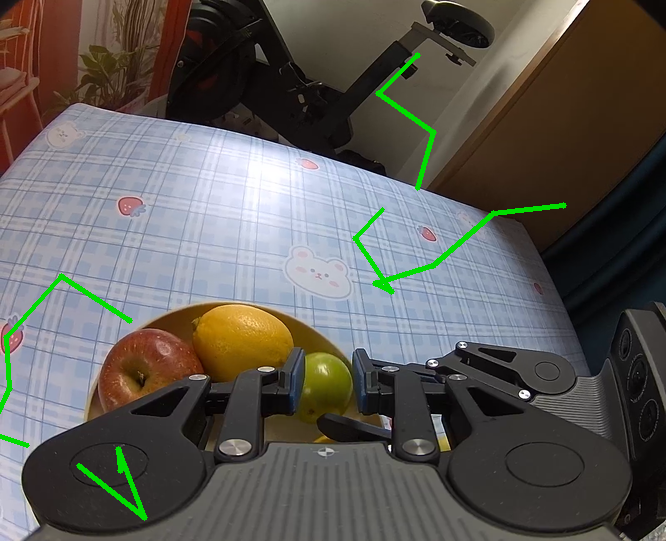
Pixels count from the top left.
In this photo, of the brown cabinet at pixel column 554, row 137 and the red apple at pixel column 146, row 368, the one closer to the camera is the red apple.
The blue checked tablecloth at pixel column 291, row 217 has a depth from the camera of 29.7 centimeters.
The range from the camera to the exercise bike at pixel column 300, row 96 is 66.3 centimeters.
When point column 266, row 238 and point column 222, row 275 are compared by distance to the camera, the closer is point column 222, row 275.
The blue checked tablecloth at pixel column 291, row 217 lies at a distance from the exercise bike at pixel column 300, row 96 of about 53.8 centimeters.
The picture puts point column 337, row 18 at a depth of 79.6 centimeters.
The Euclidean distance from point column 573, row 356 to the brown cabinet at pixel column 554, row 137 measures 39.9 centimeters.
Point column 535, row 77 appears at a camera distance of 36.1 centimeters.
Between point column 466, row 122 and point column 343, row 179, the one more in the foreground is point column 343, row 179.
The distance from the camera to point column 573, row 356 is 40.2 centimeters.
